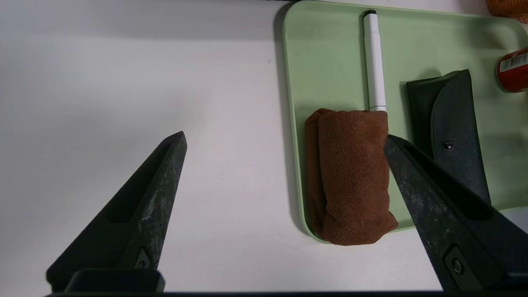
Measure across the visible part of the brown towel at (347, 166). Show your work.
Real size ≈ 12.4 cm
Endpoints: (342, 111), (355, 244)
Size in pixels = √((355 - 342)² + (244 - 111)²) = 134 px
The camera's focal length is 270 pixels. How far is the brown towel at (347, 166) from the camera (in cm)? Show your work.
Depth = focal length · real size / size in pixels = 270 · 12.4 / 134 = 25.0 cm
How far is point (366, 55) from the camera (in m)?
0.31
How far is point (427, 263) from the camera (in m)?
0.32
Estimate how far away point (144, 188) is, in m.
0.09
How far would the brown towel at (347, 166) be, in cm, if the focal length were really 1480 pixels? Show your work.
Depth = focal length · real size / size in pixels = 1480 · 12.4 / 134 = 137.0 cm
